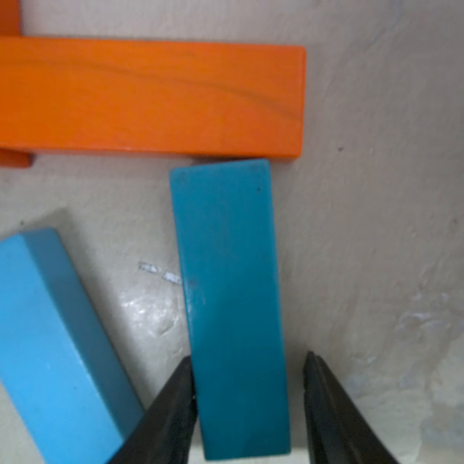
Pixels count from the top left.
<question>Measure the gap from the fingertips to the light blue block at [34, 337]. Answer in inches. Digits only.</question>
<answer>2.9</answer>
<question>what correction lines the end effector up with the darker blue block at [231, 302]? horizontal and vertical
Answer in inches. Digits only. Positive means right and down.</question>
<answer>-0.3, -1.4</answer>
